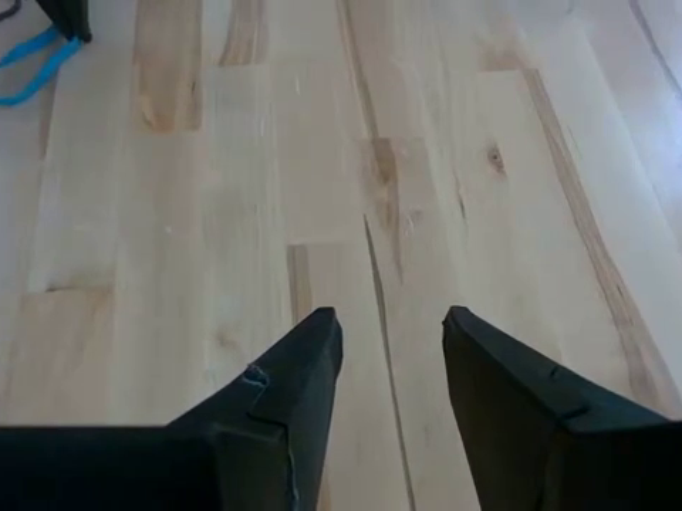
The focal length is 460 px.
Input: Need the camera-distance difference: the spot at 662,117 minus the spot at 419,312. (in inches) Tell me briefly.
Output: About 2.1 inches.
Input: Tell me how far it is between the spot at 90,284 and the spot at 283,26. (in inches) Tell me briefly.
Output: roughly 8.0 inches
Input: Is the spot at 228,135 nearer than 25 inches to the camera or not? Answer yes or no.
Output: Yes.
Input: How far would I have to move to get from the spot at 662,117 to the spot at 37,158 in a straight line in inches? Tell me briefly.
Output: 15.0 inches or so.
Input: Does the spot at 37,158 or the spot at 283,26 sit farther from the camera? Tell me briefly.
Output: The spot at 283,26 sits farther back.
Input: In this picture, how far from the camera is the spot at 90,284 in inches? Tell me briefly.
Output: The depth is 9.3 inches.
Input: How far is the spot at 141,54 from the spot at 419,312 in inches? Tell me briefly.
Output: My estimate is 9.3 inches.
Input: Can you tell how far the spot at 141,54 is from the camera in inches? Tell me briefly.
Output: 11.6 inches, roughly.
